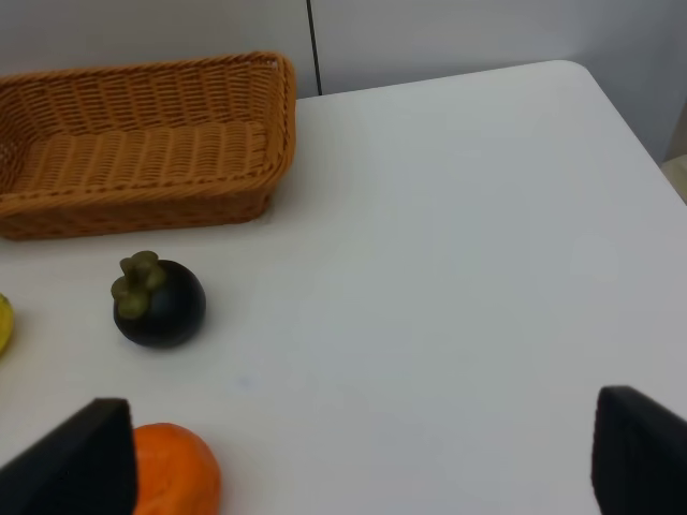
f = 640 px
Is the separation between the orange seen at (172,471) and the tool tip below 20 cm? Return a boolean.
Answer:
False
